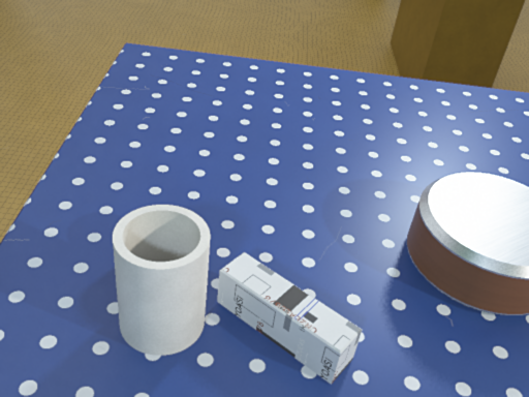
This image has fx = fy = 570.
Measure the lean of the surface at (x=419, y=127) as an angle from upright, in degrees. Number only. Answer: 90
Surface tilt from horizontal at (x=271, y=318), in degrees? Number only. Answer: 90
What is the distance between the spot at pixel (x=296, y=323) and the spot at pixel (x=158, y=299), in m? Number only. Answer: 0.060
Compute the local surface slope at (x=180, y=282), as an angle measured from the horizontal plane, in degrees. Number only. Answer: 90
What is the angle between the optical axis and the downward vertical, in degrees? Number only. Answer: 52
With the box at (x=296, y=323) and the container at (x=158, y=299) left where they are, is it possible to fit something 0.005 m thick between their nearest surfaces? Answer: yes
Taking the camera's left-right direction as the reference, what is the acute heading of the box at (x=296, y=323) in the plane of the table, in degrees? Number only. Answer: 39
